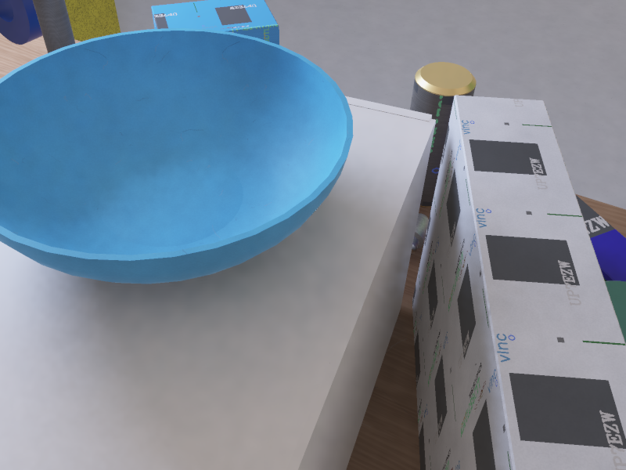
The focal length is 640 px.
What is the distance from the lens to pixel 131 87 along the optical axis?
1.238ft

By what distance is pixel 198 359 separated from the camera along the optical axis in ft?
0.896

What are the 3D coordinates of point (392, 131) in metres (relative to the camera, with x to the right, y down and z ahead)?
(0.049, -0.065, 0.397)

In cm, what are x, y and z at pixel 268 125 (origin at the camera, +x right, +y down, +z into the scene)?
(-2.6, -6.3, 36.9)

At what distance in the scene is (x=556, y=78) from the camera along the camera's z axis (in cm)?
264.0

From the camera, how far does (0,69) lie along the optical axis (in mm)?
800

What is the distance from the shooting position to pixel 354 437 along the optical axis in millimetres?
437

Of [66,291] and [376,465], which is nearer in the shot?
[66,291]

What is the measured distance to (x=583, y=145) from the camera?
7.576 feet

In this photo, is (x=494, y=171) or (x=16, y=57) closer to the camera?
(x=494, y=171)

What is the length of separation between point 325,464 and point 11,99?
247 mm

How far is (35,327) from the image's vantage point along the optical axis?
0.283 m

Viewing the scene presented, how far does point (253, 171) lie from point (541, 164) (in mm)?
160

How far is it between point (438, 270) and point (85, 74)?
24.7 centimetres

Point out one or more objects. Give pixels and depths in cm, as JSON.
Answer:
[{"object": "bowl", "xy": [165, 153], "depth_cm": 36.9}]

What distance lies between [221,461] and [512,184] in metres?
0.206

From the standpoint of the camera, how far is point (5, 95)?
0.331m

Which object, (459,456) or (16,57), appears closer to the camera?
(459,456)
